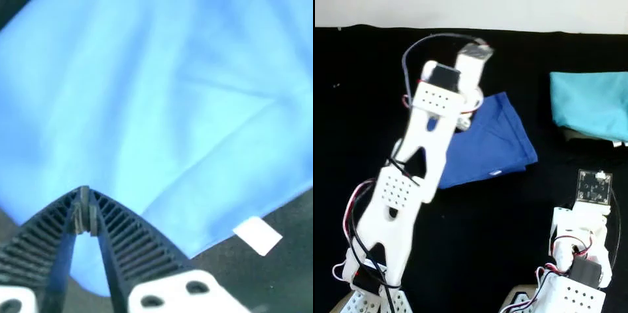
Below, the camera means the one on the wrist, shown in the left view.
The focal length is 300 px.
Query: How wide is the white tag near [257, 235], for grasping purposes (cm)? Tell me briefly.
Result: The white tag near [257, 235] measures 2.4 cm across.
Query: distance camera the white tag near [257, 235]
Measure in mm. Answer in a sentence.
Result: Looking through the camera, the white tag near [257, 235] is about 186 mm away.
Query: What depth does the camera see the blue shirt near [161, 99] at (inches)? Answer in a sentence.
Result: The distance between the lens and the blue shirt near [161, 99] is 7.1 in.
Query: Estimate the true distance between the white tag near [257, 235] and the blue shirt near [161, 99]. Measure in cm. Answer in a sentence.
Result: Measured point to point, the white tag near [257, 235] and the blue shirt near [161, 99] are 10.2 cm apart.
